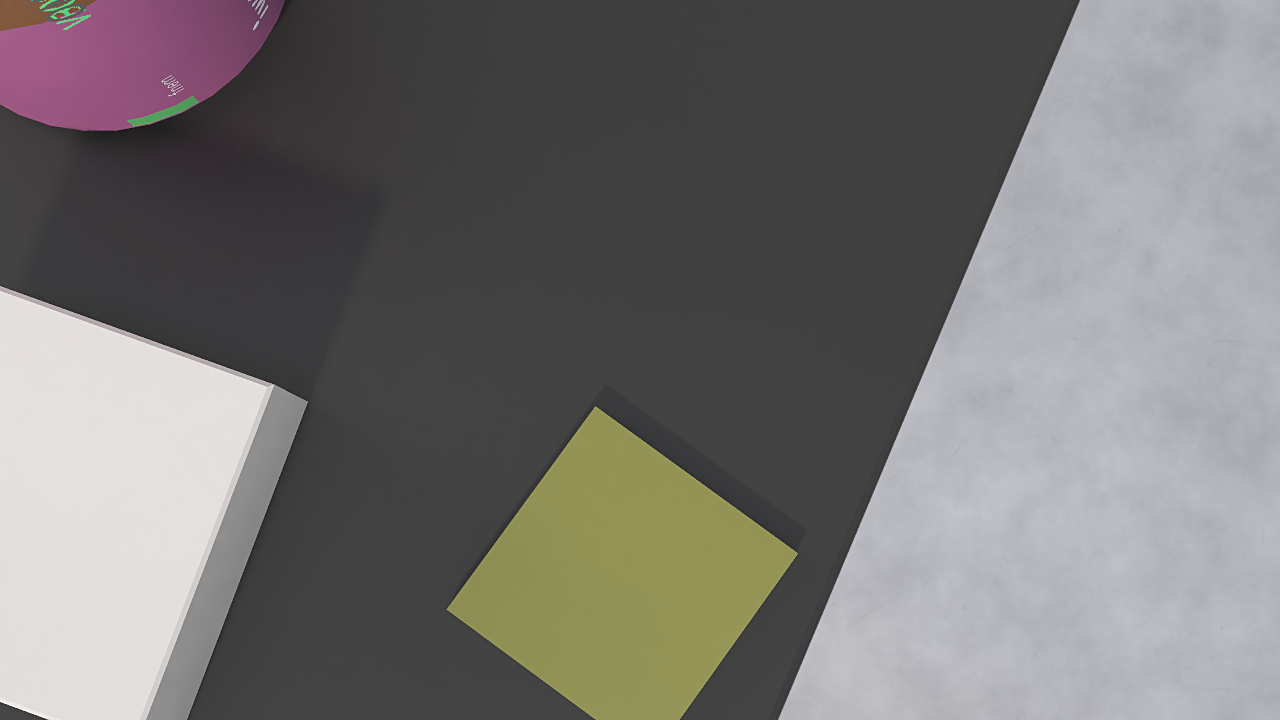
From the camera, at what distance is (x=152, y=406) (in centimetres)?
31.3

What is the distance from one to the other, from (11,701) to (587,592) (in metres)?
0.102

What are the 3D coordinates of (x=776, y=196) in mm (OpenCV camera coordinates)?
(26, -32, 352)

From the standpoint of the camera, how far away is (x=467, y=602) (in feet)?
1.113

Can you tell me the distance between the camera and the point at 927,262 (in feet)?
1.152

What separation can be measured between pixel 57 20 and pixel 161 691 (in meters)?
0.113

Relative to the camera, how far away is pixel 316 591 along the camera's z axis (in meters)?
0.343

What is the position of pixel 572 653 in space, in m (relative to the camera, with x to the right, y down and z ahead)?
(-0.013, 0.054, 0.338)

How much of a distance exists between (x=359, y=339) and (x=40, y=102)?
0.235 ft

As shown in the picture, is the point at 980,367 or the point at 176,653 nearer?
the point at 176,653

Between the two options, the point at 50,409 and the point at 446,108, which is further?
the point at 446,108

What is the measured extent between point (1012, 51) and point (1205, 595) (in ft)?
3.171

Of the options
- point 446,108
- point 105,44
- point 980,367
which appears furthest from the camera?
point 980,367

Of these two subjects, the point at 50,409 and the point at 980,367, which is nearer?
the point at 50,409

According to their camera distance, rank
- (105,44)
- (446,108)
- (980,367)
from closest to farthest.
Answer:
1. (105,44)
2. (446,108)
3. (980,367)

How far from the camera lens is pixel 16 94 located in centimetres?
32.2

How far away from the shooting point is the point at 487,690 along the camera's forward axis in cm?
34.1

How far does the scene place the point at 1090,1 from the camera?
1.290 meters

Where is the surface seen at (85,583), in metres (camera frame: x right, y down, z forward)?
(-0.094, 0.038, 0.309)

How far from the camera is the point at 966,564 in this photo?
4.085 feet

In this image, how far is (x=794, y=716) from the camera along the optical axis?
1.233m

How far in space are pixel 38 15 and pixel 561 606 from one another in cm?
13.9
